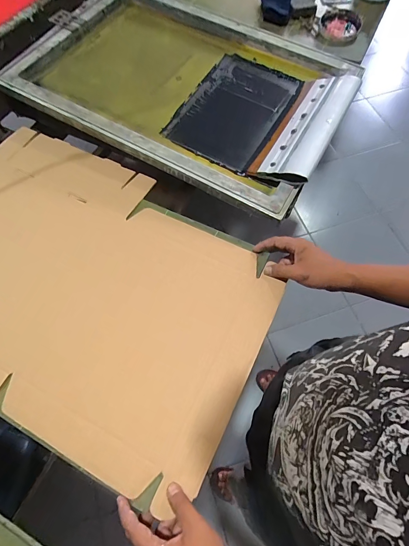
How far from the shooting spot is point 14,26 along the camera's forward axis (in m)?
0.782

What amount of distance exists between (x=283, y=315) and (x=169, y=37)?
103.5 cm

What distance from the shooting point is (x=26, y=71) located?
2.230ft

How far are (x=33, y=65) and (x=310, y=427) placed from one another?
0.842 m

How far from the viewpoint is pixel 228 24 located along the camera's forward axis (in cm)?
74.3

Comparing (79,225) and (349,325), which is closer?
(79,225)

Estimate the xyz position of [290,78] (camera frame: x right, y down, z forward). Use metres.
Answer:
(0.198, -0.447, 0.723)

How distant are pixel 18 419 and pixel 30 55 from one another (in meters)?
0.716

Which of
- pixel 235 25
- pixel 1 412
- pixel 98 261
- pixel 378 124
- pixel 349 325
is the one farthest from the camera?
pixel 378 124

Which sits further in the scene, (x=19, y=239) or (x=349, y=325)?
(x=349, y=325)

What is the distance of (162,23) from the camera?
763 mm

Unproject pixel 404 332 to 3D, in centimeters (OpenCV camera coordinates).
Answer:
(19.0, 5.6, 30.8)

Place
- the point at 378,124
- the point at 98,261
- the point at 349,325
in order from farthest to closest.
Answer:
the point at 378,124 → the point at 349,325 → the point at 98,261

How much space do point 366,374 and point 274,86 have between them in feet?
2.169

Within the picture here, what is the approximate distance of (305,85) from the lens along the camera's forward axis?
69.3 centimetres

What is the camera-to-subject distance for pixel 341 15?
79.6 centimetres

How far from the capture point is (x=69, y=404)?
45.6cm

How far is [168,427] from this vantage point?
44.8 cm

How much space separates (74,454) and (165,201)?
1108 mm

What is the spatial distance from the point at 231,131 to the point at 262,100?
3.96 inches

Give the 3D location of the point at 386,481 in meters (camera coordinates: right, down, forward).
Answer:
(0.122, 0.140, 0.224)

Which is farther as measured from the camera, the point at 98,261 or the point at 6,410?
the point at 98,261

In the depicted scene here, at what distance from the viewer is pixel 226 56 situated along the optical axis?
0.740m
